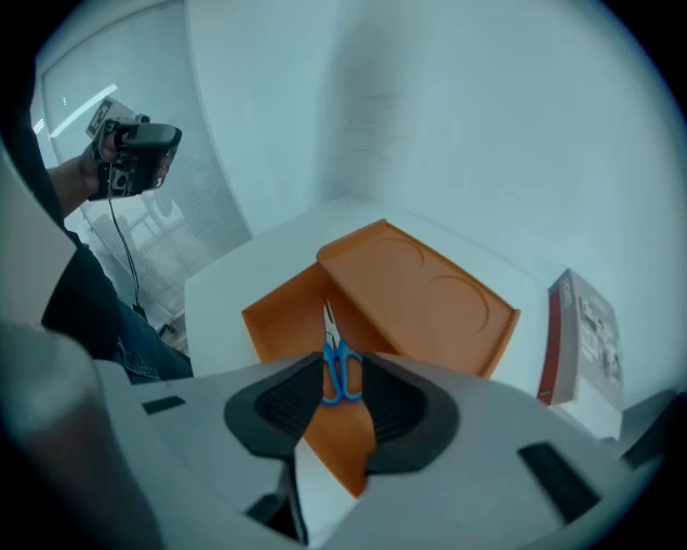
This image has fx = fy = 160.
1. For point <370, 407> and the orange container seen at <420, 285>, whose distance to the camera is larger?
orange container seen at <420, 285>
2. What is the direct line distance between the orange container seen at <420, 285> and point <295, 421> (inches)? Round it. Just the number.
7
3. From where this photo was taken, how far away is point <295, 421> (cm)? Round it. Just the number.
7
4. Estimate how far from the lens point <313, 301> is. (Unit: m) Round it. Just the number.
0.25
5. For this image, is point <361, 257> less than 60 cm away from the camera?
Yes
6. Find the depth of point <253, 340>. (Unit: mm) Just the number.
168
